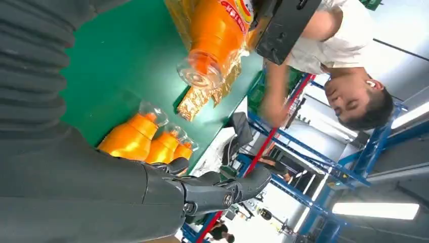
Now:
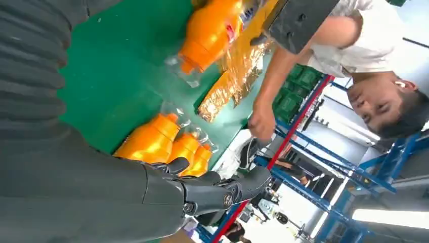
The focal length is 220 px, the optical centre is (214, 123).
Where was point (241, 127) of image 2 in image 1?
[222, 126]
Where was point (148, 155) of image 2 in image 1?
[127, 153]
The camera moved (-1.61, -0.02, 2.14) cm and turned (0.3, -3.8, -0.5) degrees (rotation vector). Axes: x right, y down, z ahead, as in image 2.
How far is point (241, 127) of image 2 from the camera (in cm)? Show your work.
Match in image 1: (222, 126)
Lens distortion: small
Without the rotation = (222, 126) rotated by (-0.3, 3.8, 0.5) degrees = (237, 127)
Shift in x = 237 - 241 = -4 px, too small to triangulate
Estimated depth ≈ 99.4 cm
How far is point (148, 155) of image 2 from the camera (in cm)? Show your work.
Match in image 1: (127, 153)
Lens distortion: small
Without the rotation = (127, 153) rotated by (-0.3, 3.8, 0.5) degrees = (143, 153)
Shift in x = 143 - 148 = -5 px, too small to triangulate
Estimated depth ≈ 36.1 cm
